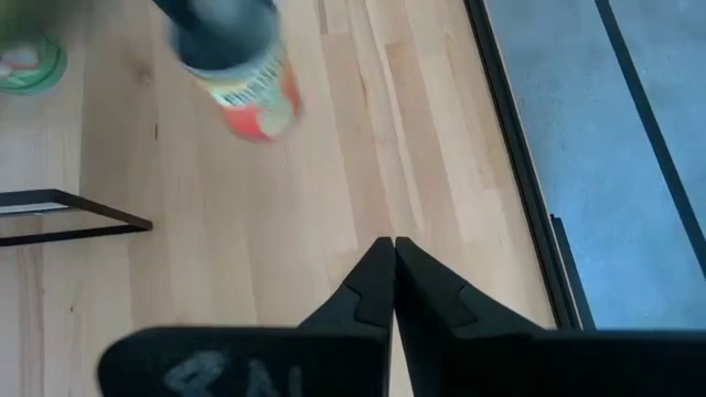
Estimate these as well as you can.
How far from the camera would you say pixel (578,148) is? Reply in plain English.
About 1469 millimetres.
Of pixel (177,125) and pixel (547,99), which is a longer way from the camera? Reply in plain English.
I think pixel (547,99).
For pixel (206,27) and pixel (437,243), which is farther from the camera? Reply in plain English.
It's pixel (437,243).
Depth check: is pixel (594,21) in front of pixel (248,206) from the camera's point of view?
no
